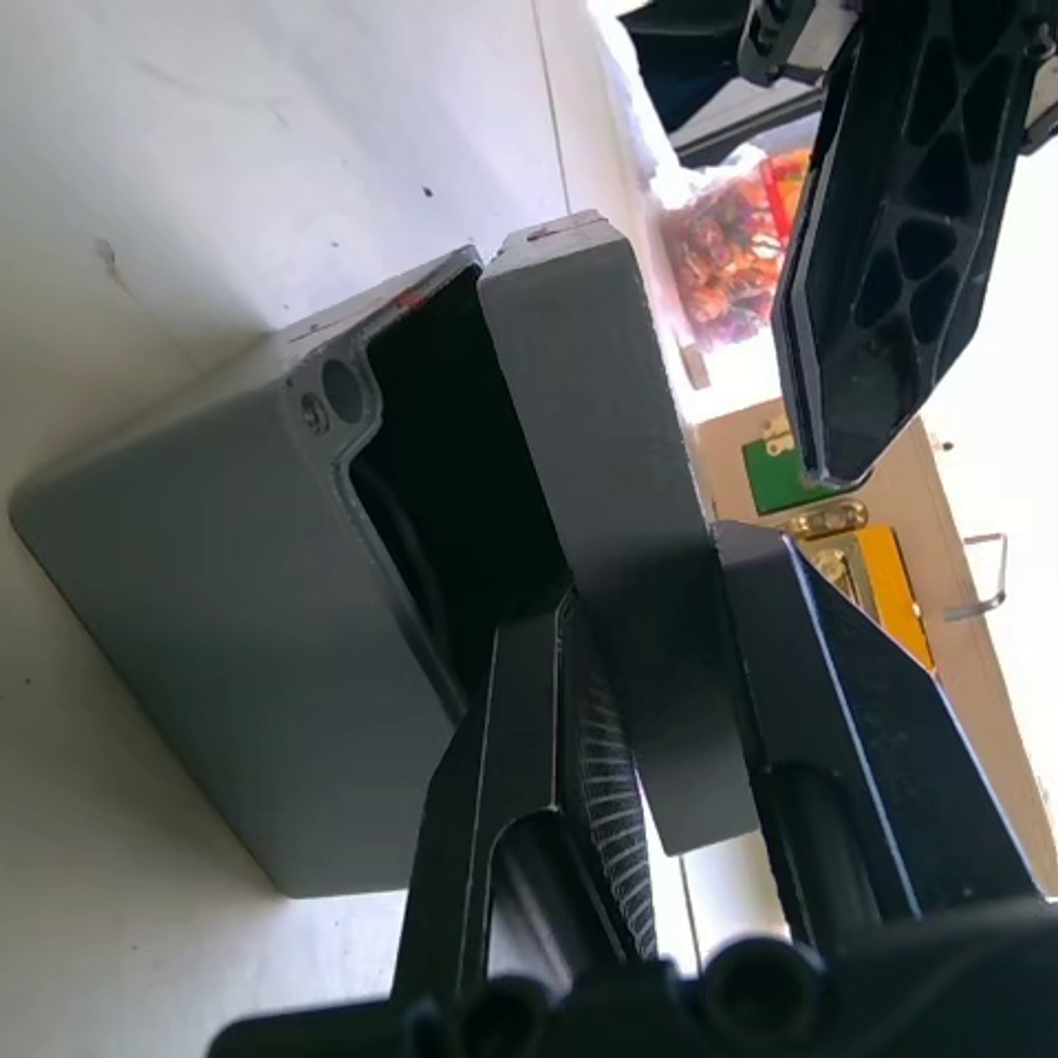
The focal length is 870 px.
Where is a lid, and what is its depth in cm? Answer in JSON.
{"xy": [607, 508], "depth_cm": 8.7}
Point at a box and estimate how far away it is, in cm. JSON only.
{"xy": [219, 585], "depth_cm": 9.4}
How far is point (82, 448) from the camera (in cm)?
10.1
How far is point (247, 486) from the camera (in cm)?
8.9
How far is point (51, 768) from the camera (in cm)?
9.2
